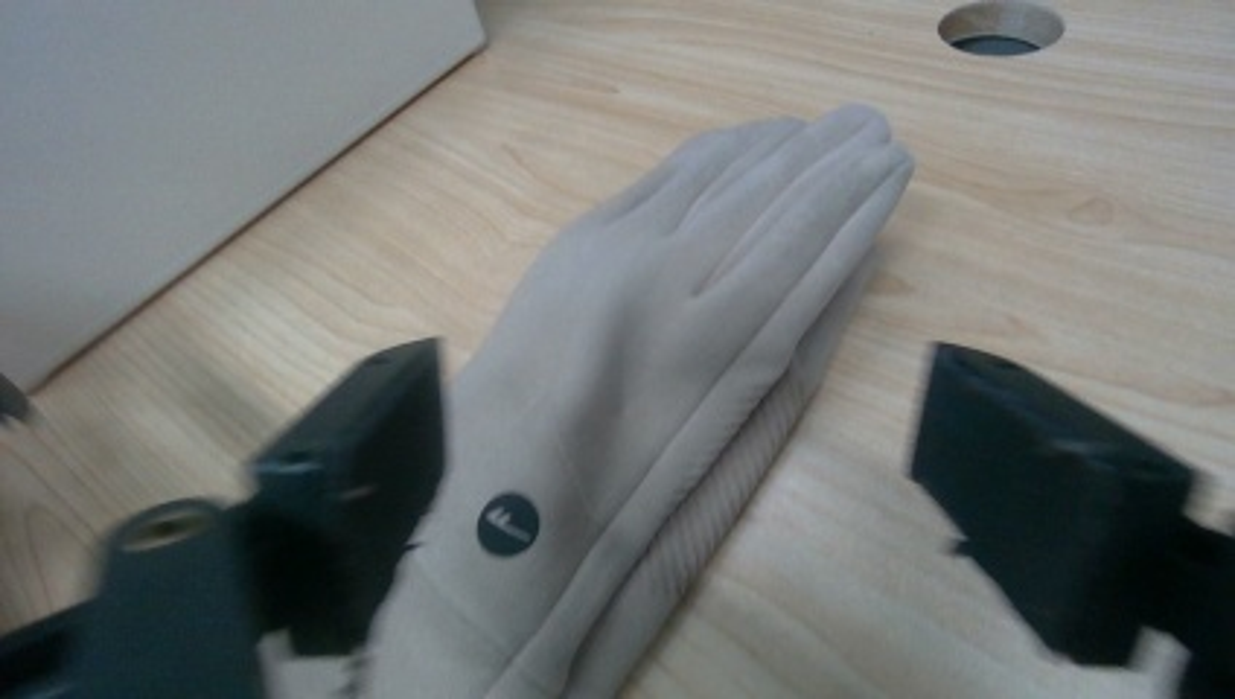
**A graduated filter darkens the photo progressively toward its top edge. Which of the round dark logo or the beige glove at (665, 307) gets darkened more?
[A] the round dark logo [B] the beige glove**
[B]

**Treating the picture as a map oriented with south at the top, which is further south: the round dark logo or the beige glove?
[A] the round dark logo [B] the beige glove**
[B]

